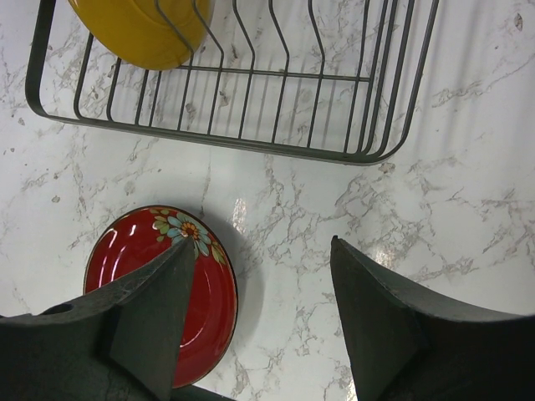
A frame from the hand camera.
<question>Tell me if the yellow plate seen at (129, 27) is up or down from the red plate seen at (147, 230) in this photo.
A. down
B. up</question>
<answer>B</answer>
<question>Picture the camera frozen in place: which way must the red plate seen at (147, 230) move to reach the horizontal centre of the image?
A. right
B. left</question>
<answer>A</answer>
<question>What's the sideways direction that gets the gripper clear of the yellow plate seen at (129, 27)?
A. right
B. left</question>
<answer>A</answer>
